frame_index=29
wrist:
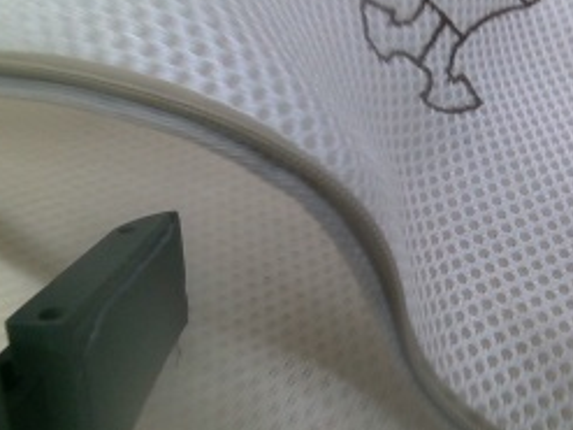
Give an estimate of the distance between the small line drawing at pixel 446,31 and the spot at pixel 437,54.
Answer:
1.0 cm
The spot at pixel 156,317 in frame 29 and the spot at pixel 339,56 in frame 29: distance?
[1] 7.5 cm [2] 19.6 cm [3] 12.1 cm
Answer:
3
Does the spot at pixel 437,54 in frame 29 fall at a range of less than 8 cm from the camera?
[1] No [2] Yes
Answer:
1
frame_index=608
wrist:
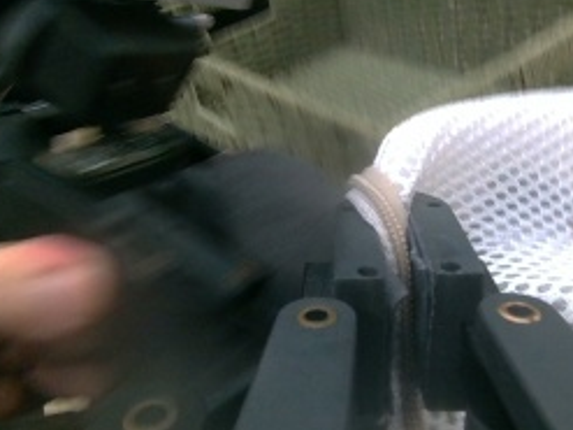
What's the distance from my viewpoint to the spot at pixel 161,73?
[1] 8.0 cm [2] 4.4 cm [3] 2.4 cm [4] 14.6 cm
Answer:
4
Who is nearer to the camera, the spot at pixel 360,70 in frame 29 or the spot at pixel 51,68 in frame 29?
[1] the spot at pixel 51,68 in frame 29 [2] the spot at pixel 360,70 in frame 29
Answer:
1
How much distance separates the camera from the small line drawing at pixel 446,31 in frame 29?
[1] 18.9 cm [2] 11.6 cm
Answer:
1
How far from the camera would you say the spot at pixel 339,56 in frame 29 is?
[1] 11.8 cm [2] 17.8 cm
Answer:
2
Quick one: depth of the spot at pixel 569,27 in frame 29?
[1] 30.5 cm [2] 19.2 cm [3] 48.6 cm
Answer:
2
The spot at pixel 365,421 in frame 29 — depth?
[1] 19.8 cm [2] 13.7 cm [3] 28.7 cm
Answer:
2
